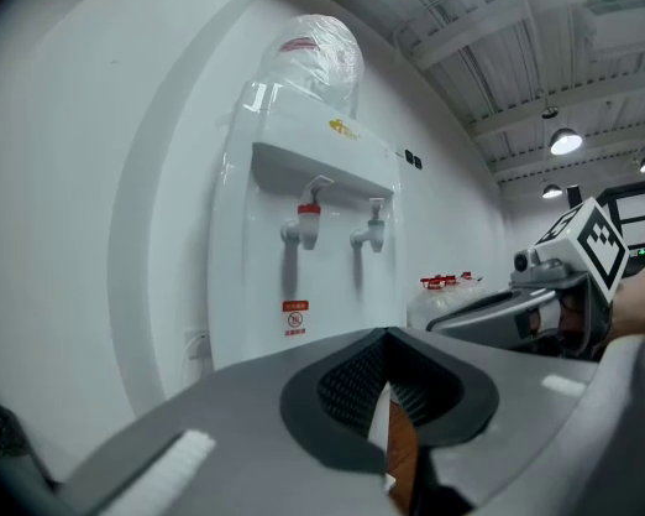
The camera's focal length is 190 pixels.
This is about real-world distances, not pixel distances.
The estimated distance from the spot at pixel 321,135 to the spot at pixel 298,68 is 0.210 metres.
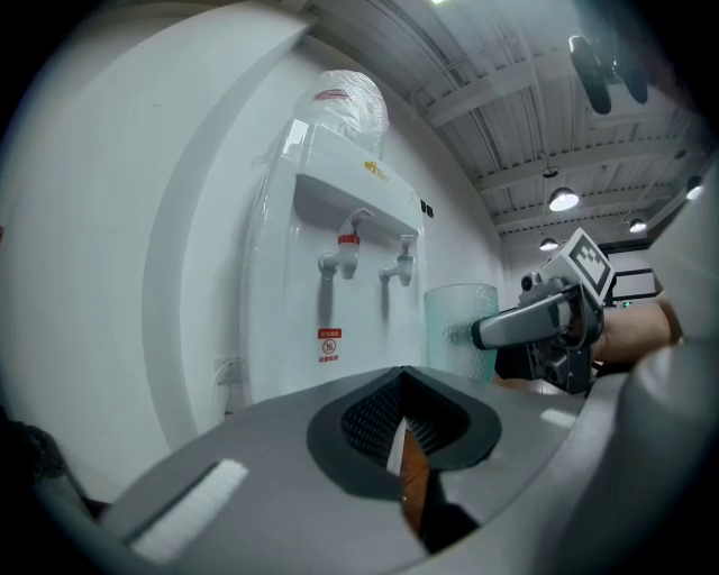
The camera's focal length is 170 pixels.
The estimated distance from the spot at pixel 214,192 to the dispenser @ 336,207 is 0.484 metres.
